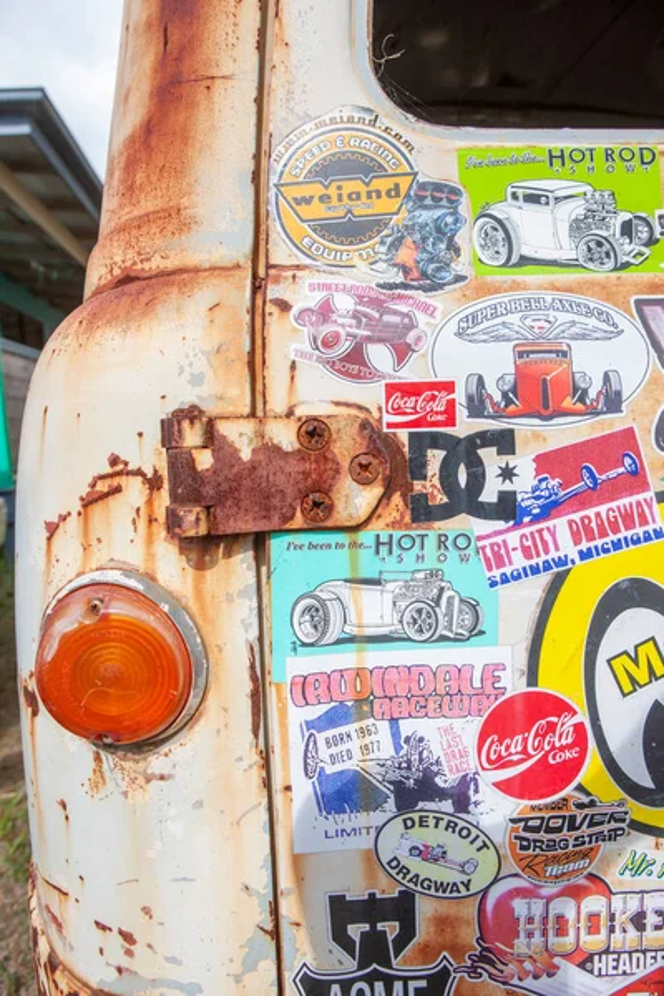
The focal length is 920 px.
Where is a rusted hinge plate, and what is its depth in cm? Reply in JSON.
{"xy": [271, 473], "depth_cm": 49.8}
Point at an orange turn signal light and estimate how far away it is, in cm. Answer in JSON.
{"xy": [113, 664], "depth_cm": 48.7}
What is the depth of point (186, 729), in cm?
50.7
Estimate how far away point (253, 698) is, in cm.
50.8
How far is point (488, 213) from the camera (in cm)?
52.6
